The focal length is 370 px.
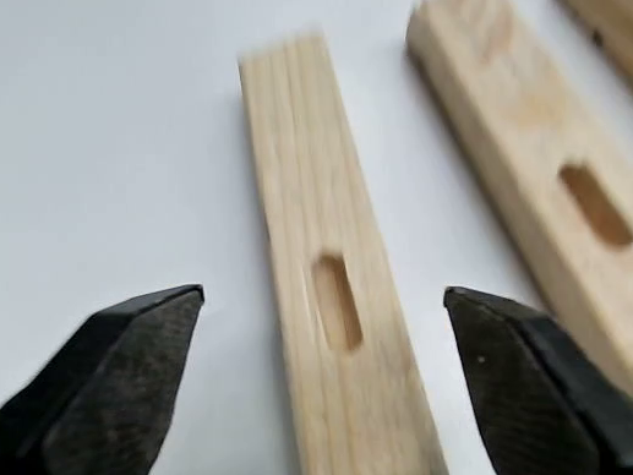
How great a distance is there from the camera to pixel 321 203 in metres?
0.12

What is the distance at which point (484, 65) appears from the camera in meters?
0.14

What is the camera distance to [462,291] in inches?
3.39

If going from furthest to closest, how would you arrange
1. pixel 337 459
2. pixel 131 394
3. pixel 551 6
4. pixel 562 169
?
pixel 551 6, pixel 562 169, pixel 337 459, pixel 131 394

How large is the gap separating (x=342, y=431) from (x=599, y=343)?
2.95 inches

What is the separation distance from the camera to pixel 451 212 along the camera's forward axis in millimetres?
139

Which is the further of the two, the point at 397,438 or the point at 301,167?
the point at 301,167

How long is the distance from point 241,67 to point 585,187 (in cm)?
13.2

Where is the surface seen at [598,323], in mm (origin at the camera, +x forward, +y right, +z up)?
(101, 77, -24)

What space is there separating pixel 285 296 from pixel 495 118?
9.5cm

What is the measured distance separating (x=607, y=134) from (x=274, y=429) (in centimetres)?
14.3

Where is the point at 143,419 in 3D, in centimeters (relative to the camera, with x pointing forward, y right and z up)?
(6.7, -3.2, -3.4)

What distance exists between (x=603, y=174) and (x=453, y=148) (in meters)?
0.05

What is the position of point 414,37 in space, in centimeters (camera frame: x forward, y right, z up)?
(17.0, 4.3, 8.8)

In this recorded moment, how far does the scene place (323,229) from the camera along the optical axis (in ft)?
0.38

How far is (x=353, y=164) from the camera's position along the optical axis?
12.6 centimetres

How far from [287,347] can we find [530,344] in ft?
0.20

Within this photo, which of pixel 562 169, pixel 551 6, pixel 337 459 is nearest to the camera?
pixel 337 459

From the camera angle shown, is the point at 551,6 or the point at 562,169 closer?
the point at 562,169

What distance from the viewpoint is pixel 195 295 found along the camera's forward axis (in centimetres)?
8.9

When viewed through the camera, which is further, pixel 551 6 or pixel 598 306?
pixel 551 6

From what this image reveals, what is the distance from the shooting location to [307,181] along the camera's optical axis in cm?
12.5

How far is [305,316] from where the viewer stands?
10.4 cm
